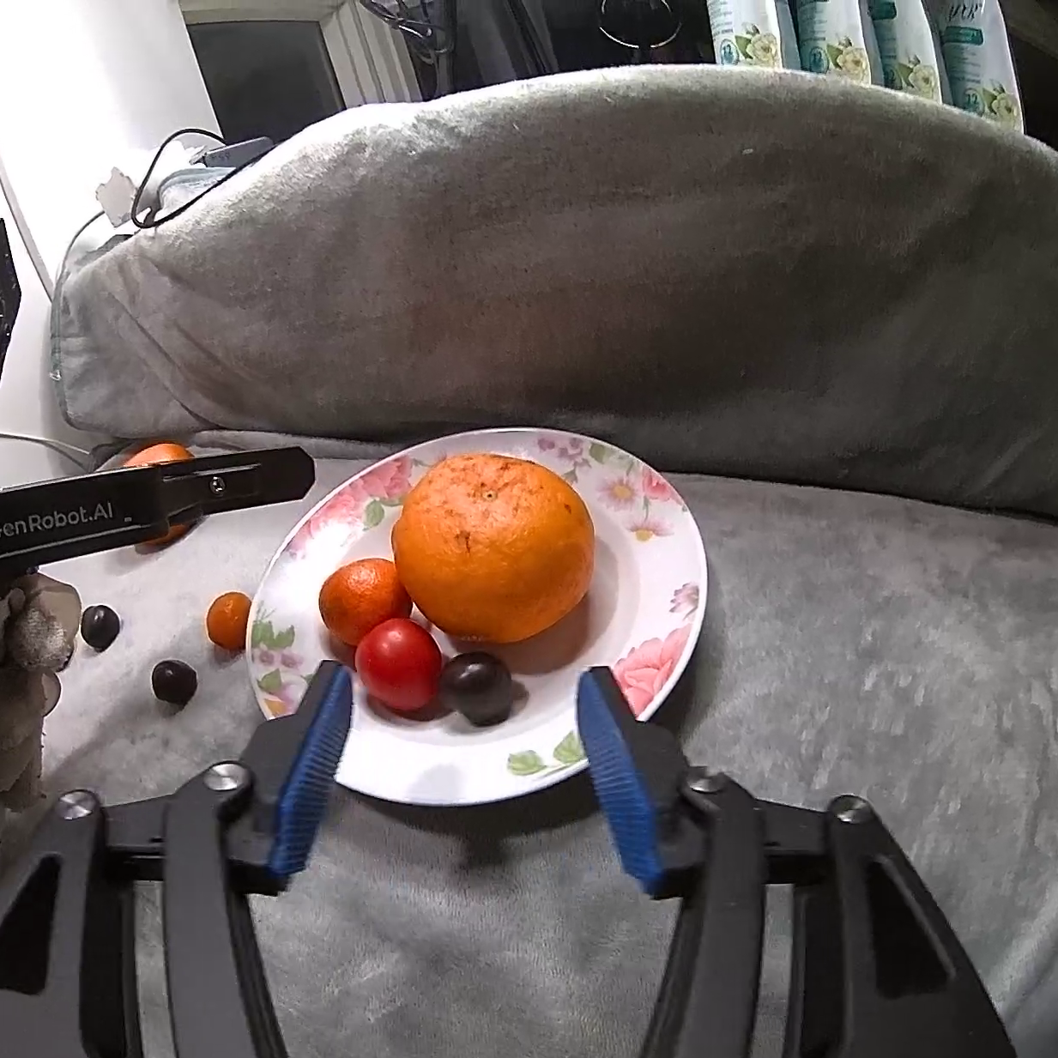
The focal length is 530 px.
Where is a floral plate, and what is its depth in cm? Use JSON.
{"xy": [639, 613], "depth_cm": 17.8}
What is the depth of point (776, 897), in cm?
10.7
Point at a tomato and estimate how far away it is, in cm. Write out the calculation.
Position in the image: (396, 656)
Edge pixels: (375, 627), (426, 704)
Size in pixels = sqrt((426 - 375)^2 + (704 - 627)^2) = 92 px
Actual size: about 3.2 cm
Distance = focal length * actual size / size in pixels = 530 * 3.2 / 92 = 18.4 cm
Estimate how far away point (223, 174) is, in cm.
25.9
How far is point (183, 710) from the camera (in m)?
0.215
